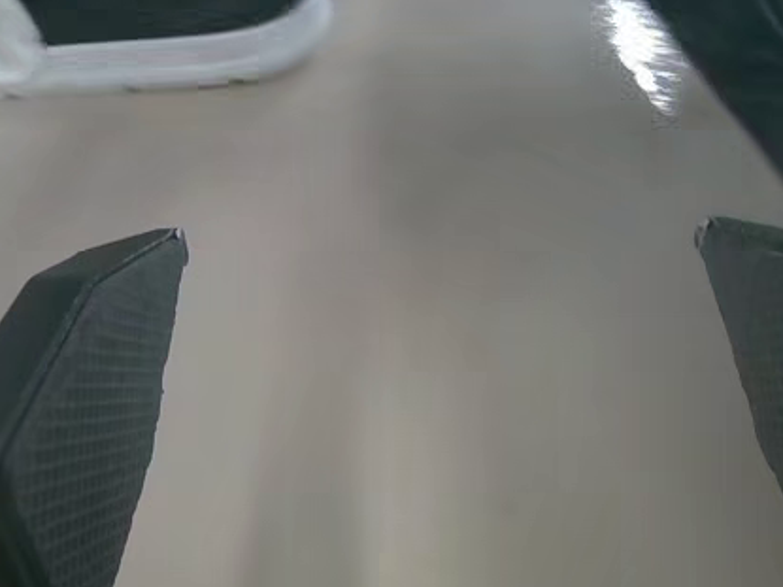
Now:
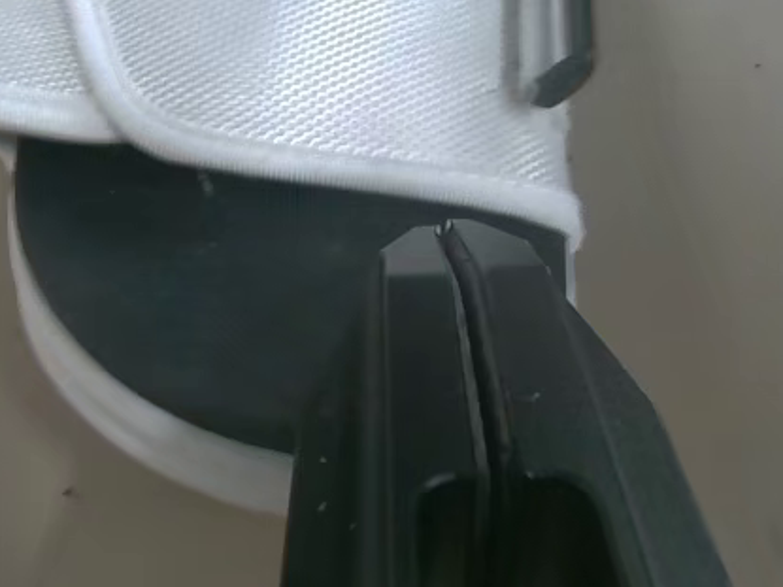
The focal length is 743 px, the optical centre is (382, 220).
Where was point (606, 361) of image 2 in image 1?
on the gripper
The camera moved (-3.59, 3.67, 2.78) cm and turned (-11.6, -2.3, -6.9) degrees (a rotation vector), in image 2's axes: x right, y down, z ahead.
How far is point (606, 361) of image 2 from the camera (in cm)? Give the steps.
Match in image 1: it moves with the camera, so can't triangulate
Estimated depth: about 6.5 cm
